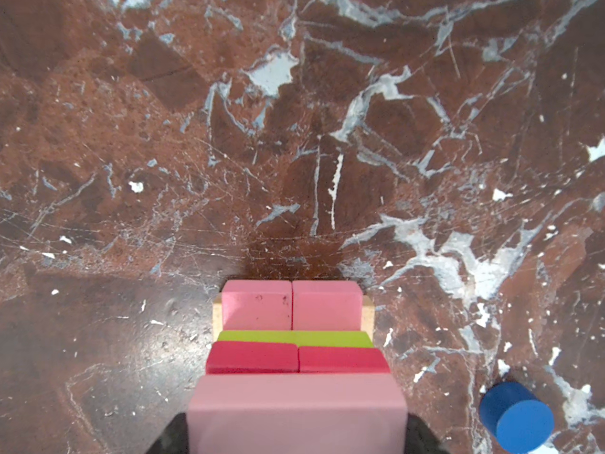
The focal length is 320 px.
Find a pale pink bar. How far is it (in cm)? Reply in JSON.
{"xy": [290, 437], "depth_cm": 8.9}
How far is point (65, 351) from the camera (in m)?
0.164
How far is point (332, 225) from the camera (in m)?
0.156
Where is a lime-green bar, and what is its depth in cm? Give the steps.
Pixel: (350, 339)
Opposite edges: (217, 337), (370, 339)
Span in the image = √((370 − 217)² + (339 − 337)²) = 153 px
Actual span ≈ 5.9 cm
Depth = focal length × actual span ÷ span in the image = 320 × 5.9 ÷ 153 = 12.3 cm
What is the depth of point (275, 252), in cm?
15.8
